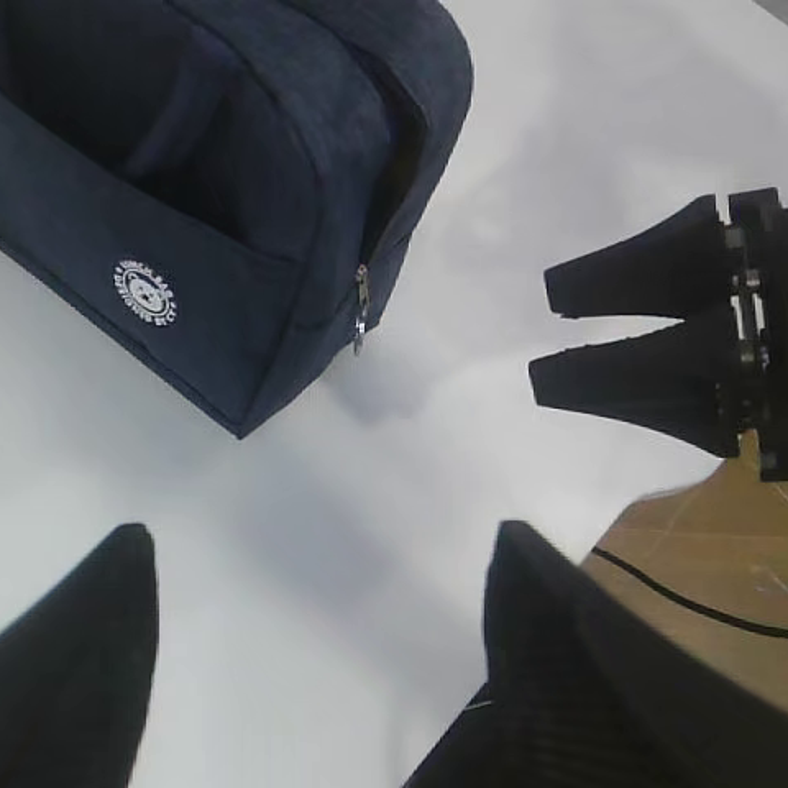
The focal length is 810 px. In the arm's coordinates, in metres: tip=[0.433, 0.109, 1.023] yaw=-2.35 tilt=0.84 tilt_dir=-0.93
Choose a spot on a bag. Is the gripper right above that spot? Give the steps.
Bag: pixel (201, 183)
Spot straight below the gripper: (215, 706)
Error right in the image ≈ -0.024 m
Error up in the image ≈ 0.172 m
Image right, in the arm's axes = (cos(yaw), sin(yaw)) = (cos(-2.35), sin(-2.35)) = (-0.703, -0.711)
Image up, in the arm's axes = (-sin(yaw), cos(yaw)) = (0.711, -0.703)
Move = error right · image right + error up · image up = -0.024 · (-0.703, -0.711) + 0.172 · (0.711, -0.703) = (0.139, -0.104) m
Target = tip + move = (0.433, 0.109) + (0.139, -0.104) = (0.572, 0.005) m
Distance to move = √(0.139² + (-0.104)²) = 0.174 m
Lined up (within 0.02 m)? 0.174 ≥ 0.02, so no
